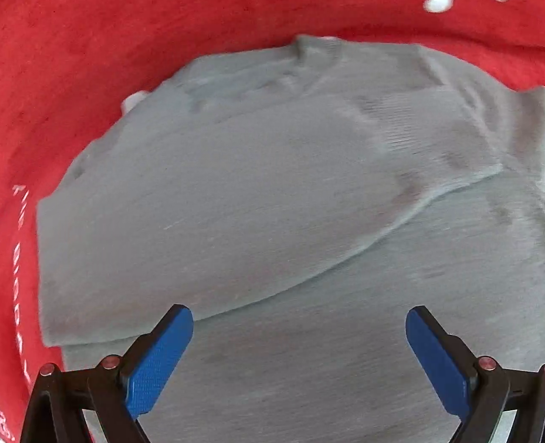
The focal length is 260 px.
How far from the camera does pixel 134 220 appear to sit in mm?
181

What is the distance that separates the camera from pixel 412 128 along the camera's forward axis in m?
0.164

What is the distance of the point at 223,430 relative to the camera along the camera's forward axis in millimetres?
129

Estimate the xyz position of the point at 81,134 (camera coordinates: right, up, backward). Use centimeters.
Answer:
(-22.8, 10.3, -23.6)

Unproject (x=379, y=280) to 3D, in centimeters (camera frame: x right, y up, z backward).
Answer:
(6.5, -3.6, -14.6)

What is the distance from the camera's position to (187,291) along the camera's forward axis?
0.160m

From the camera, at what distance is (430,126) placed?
16.2 centimetres

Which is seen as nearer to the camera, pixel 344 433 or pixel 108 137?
pixel 344 433

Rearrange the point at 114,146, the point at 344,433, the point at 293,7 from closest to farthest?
the point at 344,433 → the point at 293,7 → the point at 114,146

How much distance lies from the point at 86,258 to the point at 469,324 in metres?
0.301

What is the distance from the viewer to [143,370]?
2.68 inches

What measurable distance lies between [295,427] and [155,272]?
5.46 inches

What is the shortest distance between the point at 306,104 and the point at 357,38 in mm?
117

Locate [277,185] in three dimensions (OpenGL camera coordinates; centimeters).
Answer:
(0.3, 2.3, -16.9)

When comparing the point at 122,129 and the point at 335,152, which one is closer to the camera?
the point at 335,152

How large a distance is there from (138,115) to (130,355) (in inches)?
8.30

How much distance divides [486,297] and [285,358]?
14.3 centimetres

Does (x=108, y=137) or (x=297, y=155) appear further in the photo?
(x=108, y=137)

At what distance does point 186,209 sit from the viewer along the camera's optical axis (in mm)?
176

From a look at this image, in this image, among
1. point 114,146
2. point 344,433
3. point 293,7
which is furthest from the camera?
point 114,146

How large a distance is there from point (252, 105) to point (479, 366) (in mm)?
210

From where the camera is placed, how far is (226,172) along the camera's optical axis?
178mm

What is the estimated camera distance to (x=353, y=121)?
17.3 cm
